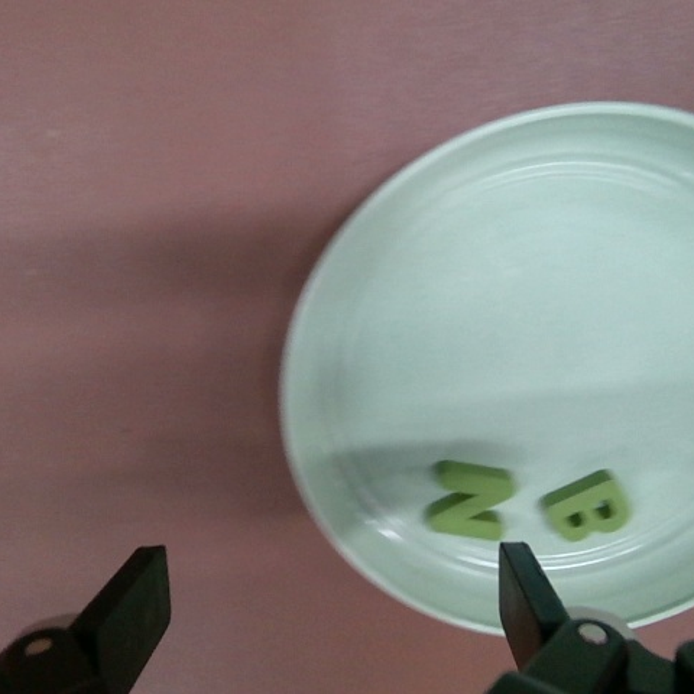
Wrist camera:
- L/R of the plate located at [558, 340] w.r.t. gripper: Right
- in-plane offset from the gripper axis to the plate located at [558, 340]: Right by 8.1 centimeters / up by 5.8 centimeters
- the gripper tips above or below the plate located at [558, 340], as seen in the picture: Below
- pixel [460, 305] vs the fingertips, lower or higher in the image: Higher
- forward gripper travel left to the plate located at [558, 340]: 5.0 centimeters
